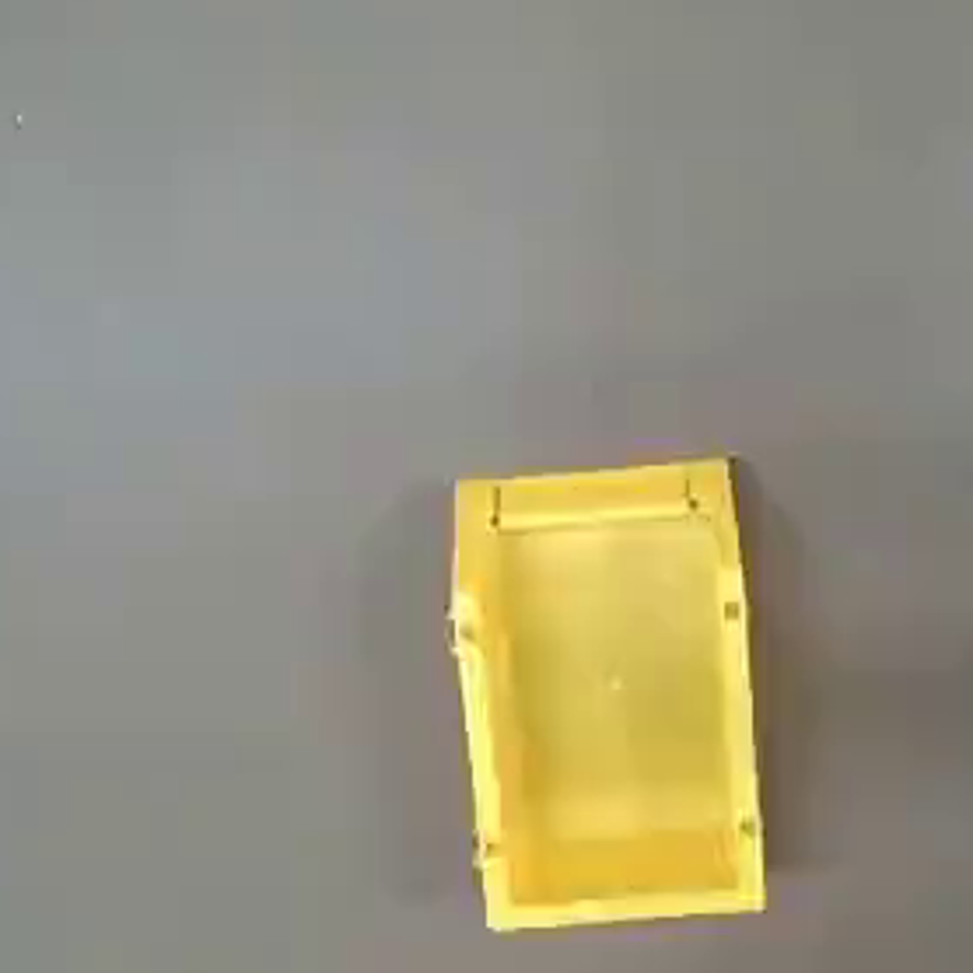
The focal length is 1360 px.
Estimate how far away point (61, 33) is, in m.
0.558
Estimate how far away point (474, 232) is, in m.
0.574
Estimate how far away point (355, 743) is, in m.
0.615
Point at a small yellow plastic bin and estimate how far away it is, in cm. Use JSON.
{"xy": [600, 579], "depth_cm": 59.6}
